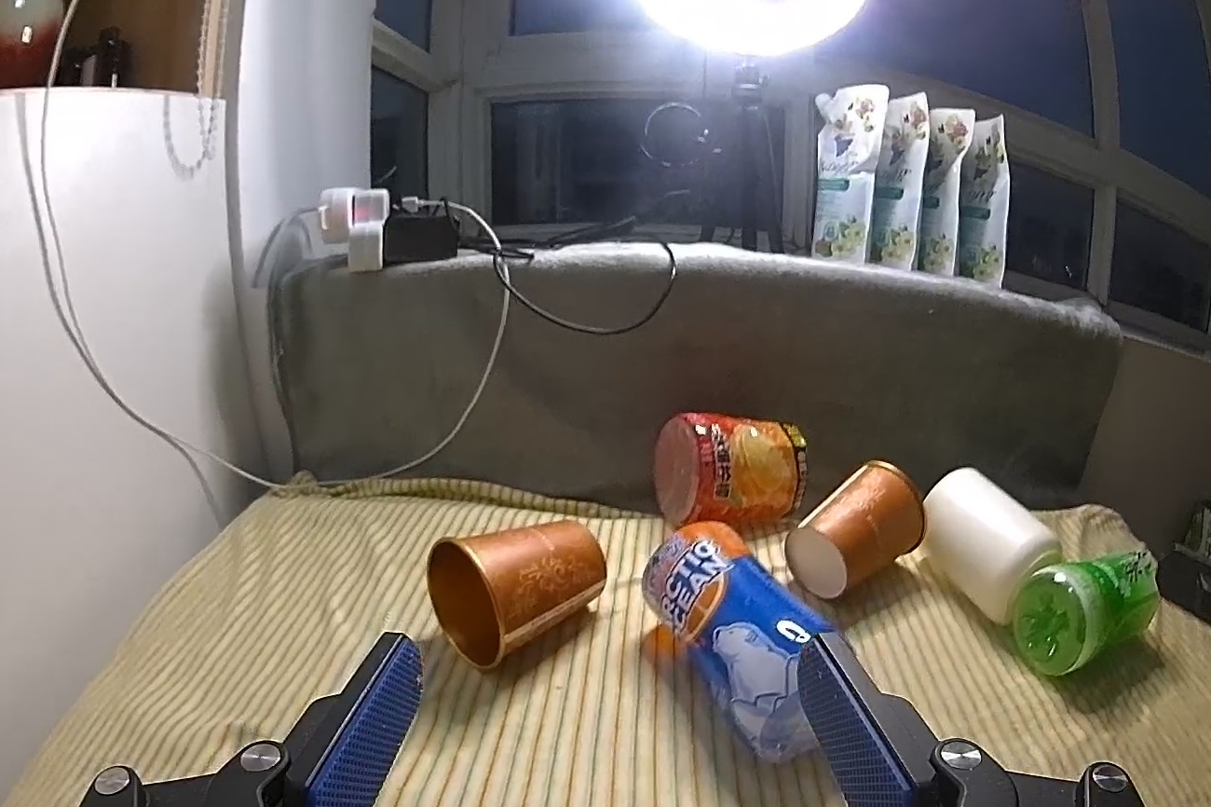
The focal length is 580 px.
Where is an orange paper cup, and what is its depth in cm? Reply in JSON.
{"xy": [499, 591], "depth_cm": 27.0}
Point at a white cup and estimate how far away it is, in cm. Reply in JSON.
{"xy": [986, 540], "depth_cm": 30.5}
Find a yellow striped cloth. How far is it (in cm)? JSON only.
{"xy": [577, 801], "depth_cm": 22.1}
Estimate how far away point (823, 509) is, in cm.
34.6
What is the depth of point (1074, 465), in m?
0.469
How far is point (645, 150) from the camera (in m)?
1.072
